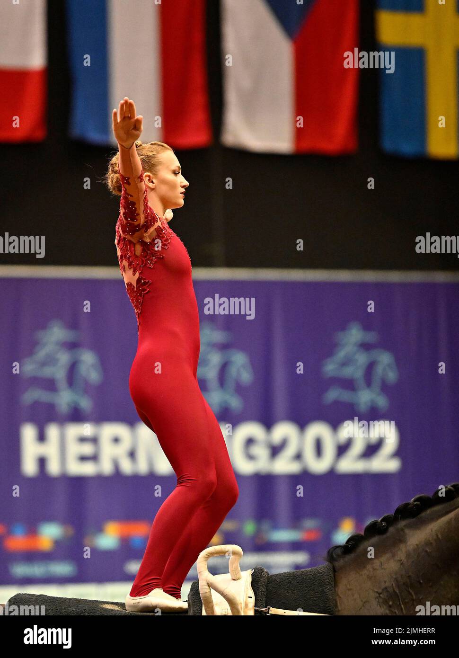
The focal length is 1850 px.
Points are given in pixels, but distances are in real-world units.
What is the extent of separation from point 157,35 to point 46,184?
129 centimetres

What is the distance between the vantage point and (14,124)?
41.1 ft

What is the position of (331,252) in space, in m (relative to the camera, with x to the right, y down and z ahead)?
(0.76, -0.57, 13.70)

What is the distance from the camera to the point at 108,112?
12.7 metres

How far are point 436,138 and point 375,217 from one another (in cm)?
75

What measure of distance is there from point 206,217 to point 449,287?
200 centimetres

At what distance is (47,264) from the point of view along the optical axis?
42.2 ft

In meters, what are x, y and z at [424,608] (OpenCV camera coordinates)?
(0.53, 0.76, 5.05)

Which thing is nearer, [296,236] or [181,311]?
[181,311]

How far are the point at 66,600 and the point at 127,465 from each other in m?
7.24

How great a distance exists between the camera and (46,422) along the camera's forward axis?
41.2 ft

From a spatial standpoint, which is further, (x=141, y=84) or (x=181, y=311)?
(x=141, y=84)

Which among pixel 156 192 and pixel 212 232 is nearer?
pixel 156 192

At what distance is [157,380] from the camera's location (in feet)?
18.4

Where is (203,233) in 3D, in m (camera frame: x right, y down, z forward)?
(-0.19, -0.69, 13.29)

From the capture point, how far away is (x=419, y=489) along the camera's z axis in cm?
1356

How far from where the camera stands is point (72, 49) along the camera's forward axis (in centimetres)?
1268

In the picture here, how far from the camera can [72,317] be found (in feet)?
42.0

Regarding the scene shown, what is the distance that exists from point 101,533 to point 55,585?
0.50 m

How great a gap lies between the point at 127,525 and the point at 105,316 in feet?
4.77

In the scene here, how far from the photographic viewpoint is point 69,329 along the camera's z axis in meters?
12.8
